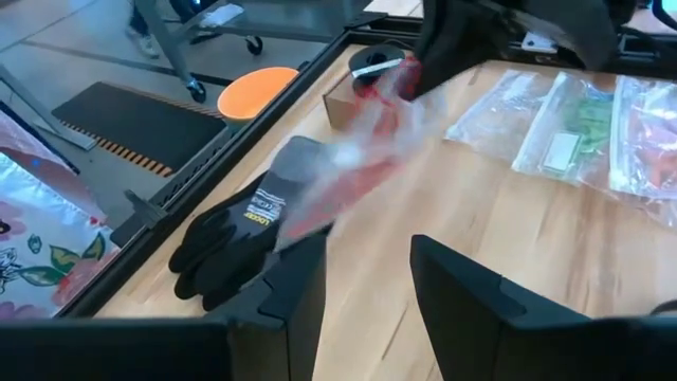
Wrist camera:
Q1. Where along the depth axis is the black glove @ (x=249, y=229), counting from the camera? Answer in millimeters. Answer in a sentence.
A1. Seen from the camera, the black glove @ (x=249, y=229) lies at a depth of 364 millimeters.

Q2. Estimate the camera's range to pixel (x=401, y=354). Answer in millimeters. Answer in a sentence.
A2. The distance between the lens and pixel (x=401, y=354) is 274 millimeters.

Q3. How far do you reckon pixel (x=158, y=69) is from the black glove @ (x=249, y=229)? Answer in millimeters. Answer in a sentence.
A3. The straight-line distance between pixel (x=158, y=69) and the black glove @ (x=249, y=229) is 2763 millimeters.

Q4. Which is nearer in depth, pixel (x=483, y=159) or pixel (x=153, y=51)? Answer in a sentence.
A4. In the comparison between pixel (x=483, y=159) and pixel (x=153, y=51), the closer to the camera is pixel (x=483, y=159).

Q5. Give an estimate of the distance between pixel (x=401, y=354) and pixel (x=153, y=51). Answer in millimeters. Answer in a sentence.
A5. The actual distance between pixel (x=401, y=354) and pixel (x=153, y=51) is close to 3295 millimeters.

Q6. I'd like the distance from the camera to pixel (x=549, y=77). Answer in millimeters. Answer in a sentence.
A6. From the look of it, pixel (x=549, y=77) is 449 millimeters from the camera.

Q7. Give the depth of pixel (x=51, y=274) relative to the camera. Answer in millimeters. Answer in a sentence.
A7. Relative to the camera, pixel (x=51, y=274) sits at a depth of 999 millimeters.

